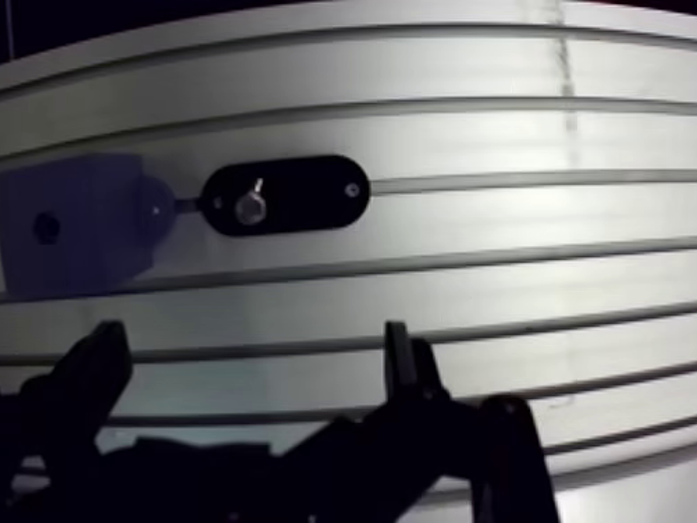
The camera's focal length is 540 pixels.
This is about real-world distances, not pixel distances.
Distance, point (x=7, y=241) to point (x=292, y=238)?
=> 17.8 centimeters
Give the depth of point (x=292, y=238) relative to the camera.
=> 33.7 centimeters
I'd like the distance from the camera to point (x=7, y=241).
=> 26.4 centimeters
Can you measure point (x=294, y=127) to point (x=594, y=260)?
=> 22.0 centimeters
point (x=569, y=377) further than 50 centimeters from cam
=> No
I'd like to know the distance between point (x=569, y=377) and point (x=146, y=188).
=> 31.7 centimeters
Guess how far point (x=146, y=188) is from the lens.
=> 32.2 centimeters
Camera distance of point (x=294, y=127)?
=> 32.5 centimeters
